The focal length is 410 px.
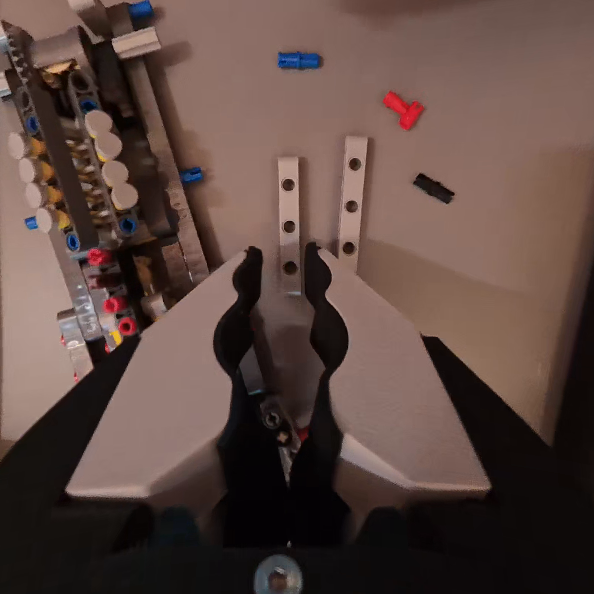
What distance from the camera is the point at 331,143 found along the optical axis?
164 mm

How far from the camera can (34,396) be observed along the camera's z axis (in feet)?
0.563

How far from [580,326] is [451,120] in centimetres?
10.0

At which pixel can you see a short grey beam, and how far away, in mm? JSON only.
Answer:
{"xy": [288, 214], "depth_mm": 159}

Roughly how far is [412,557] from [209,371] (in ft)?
0.164

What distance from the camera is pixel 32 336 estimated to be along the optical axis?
0.555ft

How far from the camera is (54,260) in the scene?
166 mm

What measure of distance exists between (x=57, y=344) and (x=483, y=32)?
214mm

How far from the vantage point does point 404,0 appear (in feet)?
0.524

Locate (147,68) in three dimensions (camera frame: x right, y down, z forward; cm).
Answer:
(-6.0, -9.1, 16.0)

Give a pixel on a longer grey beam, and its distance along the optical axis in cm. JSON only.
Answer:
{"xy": [353, 193], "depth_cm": 15.9}

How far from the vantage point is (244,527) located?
0.166 m

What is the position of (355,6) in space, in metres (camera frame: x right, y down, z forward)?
(0.022, -0.113, 0.160)

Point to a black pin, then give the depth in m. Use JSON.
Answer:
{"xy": [433, 188], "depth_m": 0.162}

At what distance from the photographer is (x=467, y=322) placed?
0.173m

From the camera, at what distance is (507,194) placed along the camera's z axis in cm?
16.8
